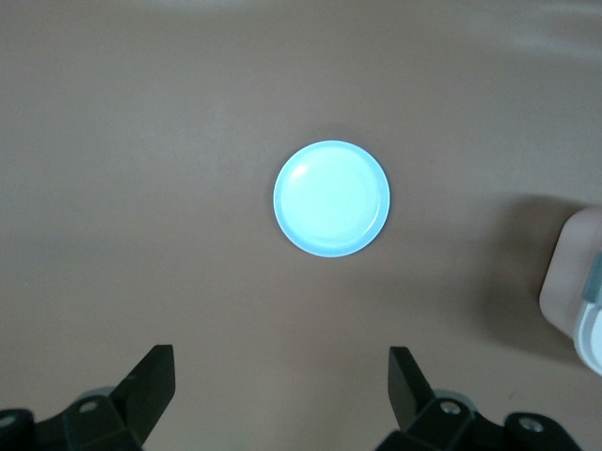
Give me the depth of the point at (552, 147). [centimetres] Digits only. 56.6
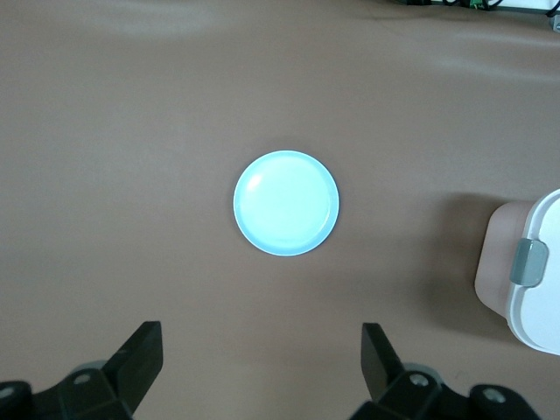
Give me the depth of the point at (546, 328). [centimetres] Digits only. 46.8
